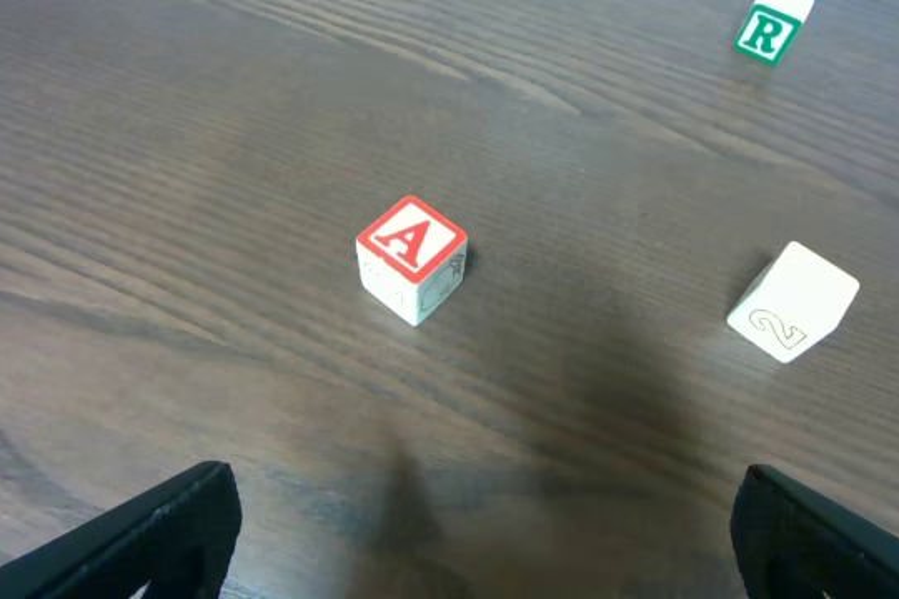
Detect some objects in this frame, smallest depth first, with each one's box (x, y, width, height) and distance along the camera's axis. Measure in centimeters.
white letter block: [356, 196, 112, 130], 19.2 cm
white letter block: [728, 241, 131, 122], 20.1 cm

